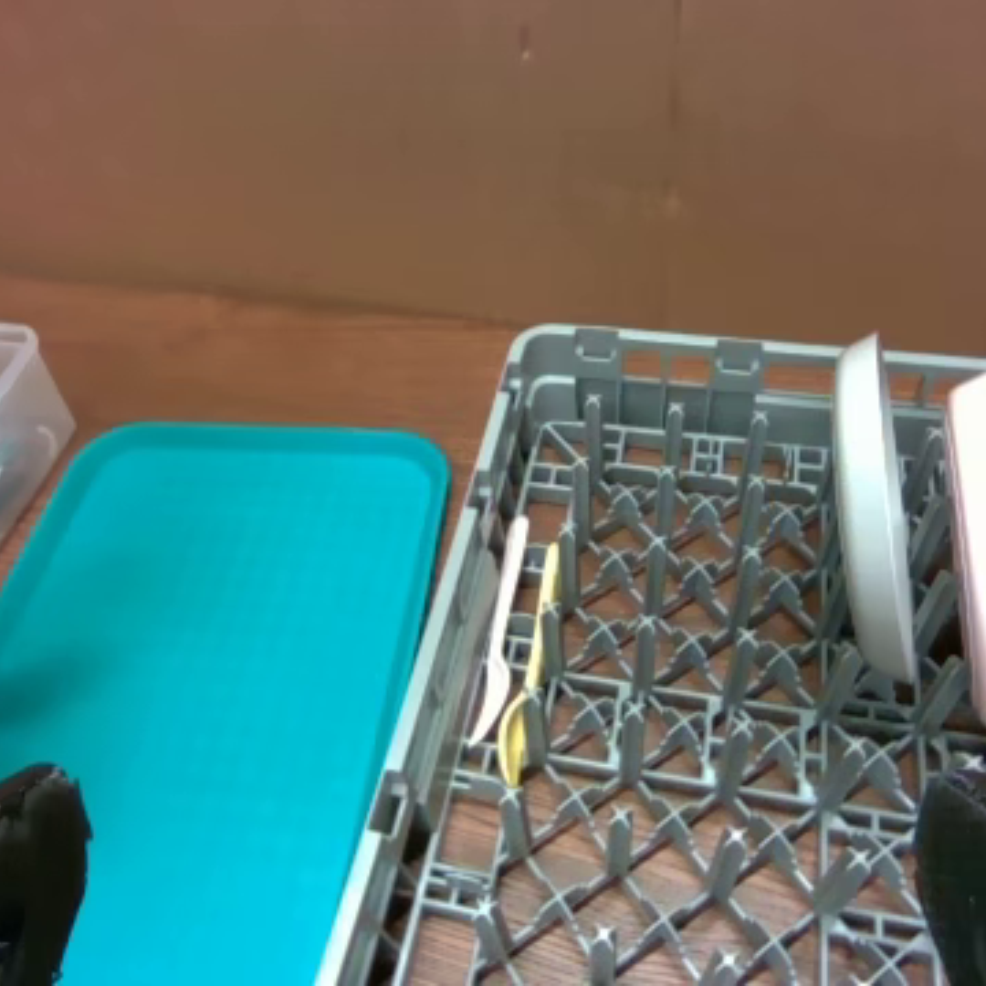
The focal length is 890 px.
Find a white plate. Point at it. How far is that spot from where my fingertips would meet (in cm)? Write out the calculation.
Where the fingertips would meet: at (496, 817), depth ≈ 9.5 cm
White plate: at (869, 480), depth ≈ 39.1 cm
Forward = object depth − fingertip depth = 39.1 − 9.5 = 29.6 cm
Right of the fingertips ≈ 16.4 cm
Down from the fingertips ≈ -3.9 cm
Straight-line distance = √(forward² + right² + down²) = √(29.6² + 16.4² + (-3.9)²) = 34.1 cm
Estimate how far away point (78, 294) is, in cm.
85.7
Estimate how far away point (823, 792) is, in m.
0.48
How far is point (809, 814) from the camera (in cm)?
47.6
